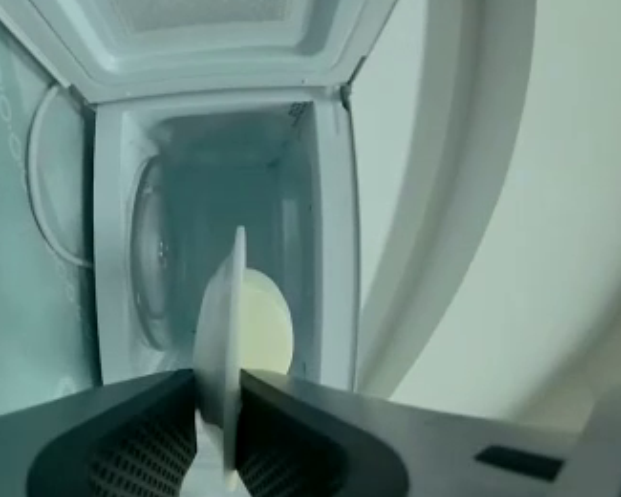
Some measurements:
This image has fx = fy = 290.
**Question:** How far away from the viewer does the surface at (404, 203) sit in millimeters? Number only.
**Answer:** 792

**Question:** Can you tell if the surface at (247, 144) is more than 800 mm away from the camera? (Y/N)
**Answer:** N

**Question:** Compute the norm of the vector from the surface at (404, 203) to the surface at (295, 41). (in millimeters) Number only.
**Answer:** 658

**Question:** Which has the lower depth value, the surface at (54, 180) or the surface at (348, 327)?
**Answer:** surface at (54, 180)

